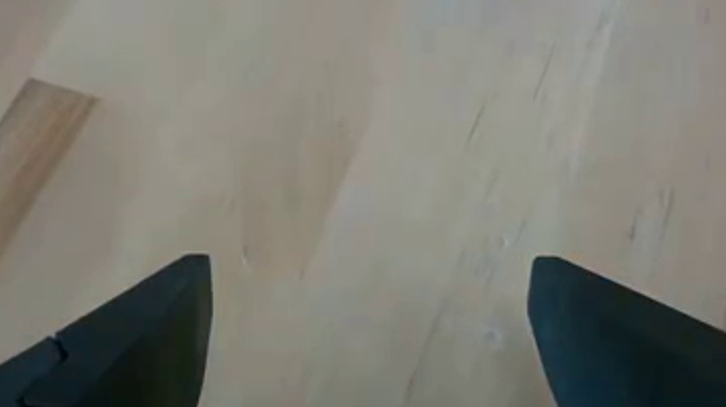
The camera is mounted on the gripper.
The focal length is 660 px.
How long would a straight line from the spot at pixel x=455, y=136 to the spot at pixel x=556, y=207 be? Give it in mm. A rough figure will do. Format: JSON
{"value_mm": 25}
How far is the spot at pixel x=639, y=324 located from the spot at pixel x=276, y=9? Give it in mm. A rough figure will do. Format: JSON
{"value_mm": 114}
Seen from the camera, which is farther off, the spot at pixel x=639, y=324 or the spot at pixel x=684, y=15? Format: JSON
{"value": "spot at pixel x=684, y=15"}
